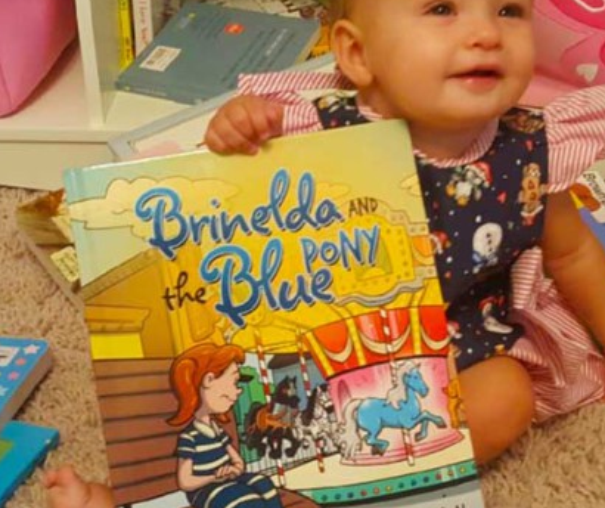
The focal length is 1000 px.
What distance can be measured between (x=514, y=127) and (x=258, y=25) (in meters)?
0.56

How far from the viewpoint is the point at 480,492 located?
2.26ft

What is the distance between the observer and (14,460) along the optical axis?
77 cm

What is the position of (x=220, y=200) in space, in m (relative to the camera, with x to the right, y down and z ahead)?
(-0.06, -0.04, 0.71)

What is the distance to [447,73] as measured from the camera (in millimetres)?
708

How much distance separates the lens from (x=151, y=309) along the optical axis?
0.69 meters

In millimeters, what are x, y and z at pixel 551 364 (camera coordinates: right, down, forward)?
(200, 88, 808)

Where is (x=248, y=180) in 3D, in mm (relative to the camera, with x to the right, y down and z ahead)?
(-38, -52, 711)

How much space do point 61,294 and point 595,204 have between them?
555 mm

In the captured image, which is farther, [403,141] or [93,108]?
[93,108]

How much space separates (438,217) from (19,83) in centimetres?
57

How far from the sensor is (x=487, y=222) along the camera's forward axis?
2.51 ft

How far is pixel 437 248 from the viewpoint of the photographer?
76cm

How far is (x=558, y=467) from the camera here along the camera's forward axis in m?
0.78

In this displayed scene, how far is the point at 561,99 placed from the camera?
81 centimetres

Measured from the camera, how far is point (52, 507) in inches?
28.1

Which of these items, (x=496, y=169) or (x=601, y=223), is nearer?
(x=496, y=169)

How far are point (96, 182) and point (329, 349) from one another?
200mm

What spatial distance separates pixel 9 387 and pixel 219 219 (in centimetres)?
25

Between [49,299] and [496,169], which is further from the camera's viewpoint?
[49,299]

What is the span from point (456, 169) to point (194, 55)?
0.53 meters
